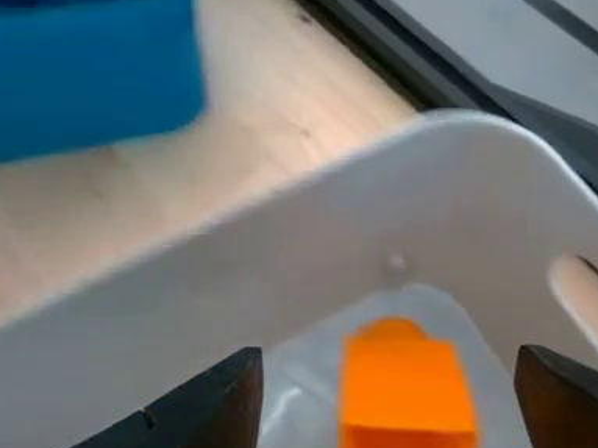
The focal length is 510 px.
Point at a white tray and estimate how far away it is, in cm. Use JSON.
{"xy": [464, 167], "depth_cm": 12.7}
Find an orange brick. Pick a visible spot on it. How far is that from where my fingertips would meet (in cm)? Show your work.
Where the fingertips would meet: at (389, 365), depth ≈ 10.9 cm
Orange brick: at (408, 409), depth ≈ 11.4 cm
Forward = object depth − fingertip depth = 11.4 − 10.9 = 0.5 cm
Right of the fingertips ≈ 0.5 cm
Down from the fingertips ≈ 1.1 cm
Distance = √(forward² + right² + down²) = √(0.5² + 0.5² + 1.1²) = 1.3 cm
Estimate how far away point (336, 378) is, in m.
0.173
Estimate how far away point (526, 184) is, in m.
0.119
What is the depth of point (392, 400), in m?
0.116
